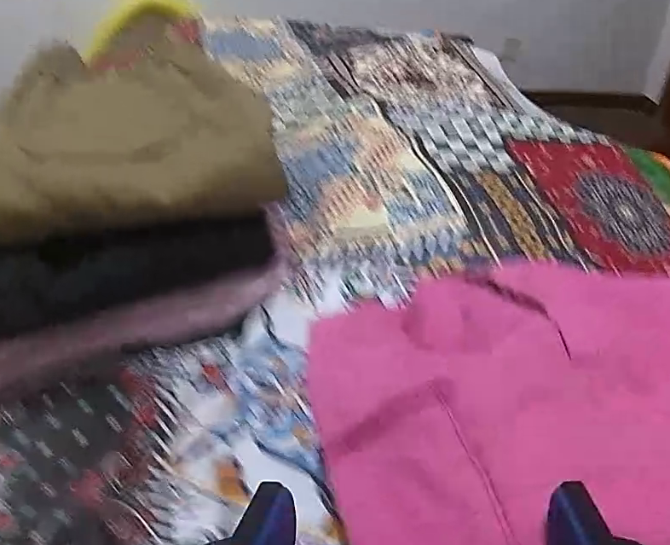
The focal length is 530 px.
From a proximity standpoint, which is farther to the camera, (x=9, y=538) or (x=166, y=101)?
(x=166, y=101)

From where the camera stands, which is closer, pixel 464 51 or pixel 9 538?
pixel 9 538

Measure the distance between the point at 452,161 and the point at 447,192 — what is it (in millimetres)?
55

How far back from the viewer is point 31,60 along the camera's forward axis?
355 mm

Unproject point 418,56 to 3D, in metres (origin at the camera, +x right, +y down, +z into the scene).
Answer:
(0.103, -0.298, 0.670)

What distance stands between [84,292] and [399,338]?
0.198 metres

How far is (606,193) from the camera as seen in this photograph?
462 millimetres

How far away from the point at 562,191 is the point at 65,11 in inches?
57.16

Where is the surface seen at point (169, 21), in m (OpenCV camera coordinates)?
(-0.509, -0.749, 1.375)

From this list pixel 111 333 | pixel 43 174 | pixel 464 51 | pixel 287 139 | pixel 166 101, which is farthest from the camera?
pixel 464 51

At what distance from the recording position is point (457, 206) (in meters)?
0.397

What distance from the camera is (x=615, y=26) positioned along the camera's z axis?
6.086 ft

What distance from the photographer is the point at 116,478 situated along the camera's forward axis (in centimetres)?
25.1

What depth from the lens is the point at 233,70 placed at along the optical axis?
0.663 metres

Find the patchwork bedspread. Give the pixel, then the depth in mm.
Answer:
(95, 458), 255 mm

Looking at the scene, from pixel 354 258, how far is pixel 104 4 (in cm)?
138.6

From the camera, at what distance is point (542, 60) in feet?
6.241

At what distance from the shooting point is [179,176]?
1.028 feet
